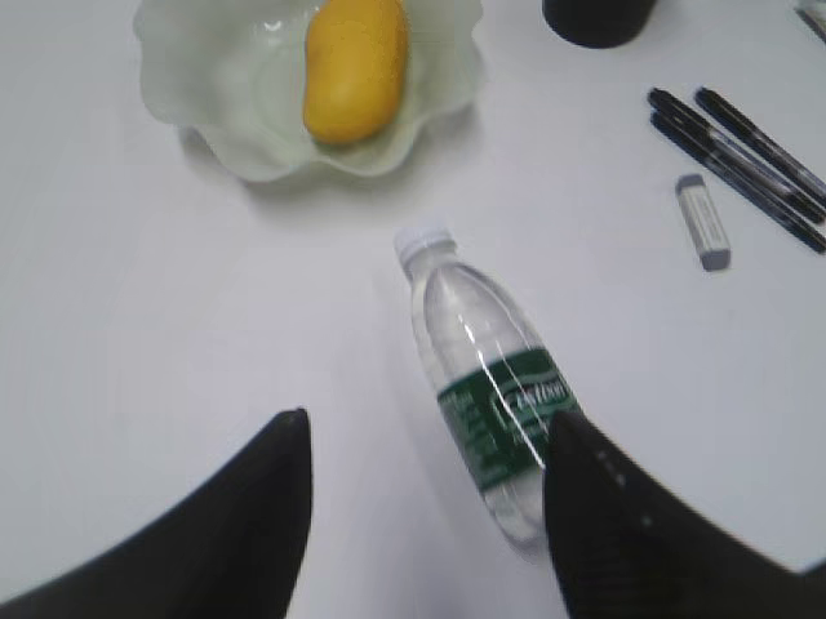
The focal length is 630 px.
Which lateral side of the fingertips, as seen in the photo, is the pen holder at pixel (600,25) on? Right
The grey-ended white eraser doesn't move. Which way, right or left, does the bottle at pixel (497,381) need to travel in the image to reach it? Right
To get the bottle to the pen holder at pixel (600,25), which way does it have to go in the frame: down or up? Up
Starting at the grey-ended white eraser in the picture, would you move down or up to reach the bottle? Down
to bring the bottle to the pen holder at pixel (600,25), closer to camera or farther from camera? Farther
